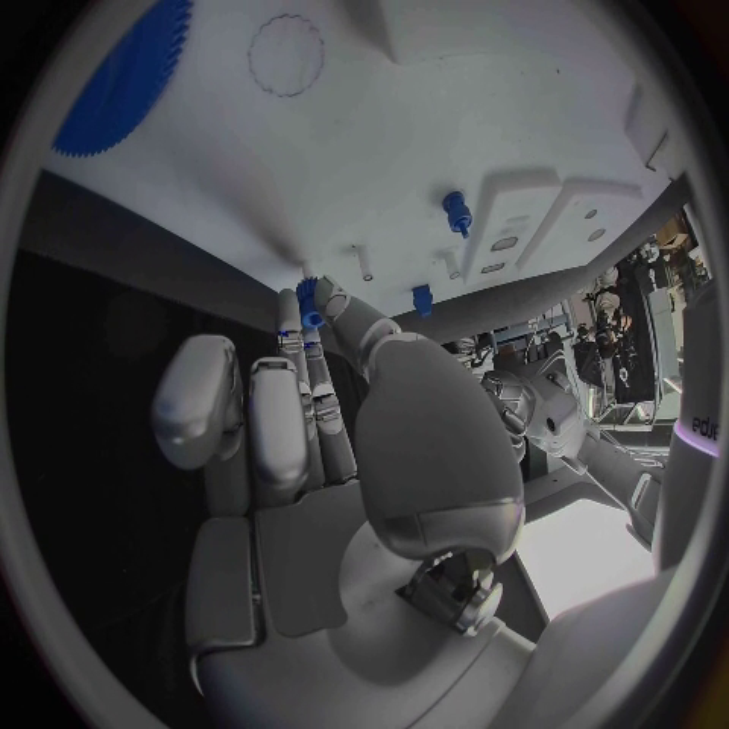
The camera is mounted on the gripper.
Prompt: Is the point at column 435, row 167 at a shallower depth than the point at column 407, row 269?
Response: Yes.

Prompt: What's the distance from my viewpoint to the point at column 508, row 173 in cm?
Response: 7.8

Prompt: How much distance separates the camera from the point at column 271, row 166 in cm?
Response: 6.6

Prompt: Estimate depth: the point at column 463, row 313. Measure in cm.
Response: 33.8

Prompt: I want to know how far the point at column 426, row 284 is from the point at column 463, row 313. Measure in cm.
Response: 18.4

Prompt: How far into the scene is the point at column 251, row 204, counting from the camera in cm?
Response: 8.0

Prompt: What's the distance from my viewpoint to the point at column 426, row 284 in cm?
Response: 20.0

